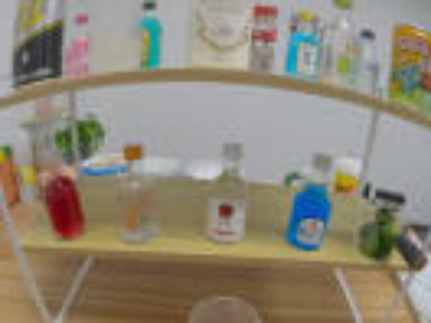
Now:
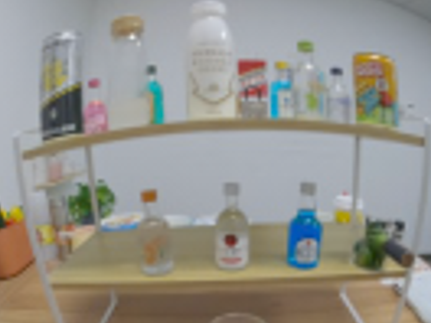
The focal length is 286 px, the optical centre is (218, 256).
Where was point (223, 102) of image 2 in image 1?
[234, 50]
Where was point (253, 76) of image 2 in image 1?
[261, 22]
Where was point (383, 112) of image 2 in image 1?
[422, 95]
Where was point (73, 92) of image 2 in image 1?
[52, 31]
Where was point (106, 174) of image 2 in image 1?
[95, 109]
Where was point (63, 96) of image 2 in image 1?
[40, 36]
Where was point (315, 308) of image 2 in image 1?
[305, 278]
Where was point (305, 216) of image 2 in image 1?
[314, 193]
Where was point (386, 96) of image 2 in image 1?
[429, 78]
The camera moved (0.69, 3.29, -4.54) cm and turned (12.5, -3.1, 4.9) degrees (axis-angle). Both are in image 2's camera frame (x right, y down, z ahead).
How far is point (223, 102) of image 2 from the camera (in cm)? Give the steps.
Same point in image 1: (234, 50)
Lens distortion: too large to triangulate
Estimated depth ~ 25.6 cm
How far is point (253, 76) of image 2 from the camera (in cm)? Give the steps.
Same point in image 1: (261, 22)
Lens distortion: too large to triangulate
Estimated depth ~ 173.9 cm
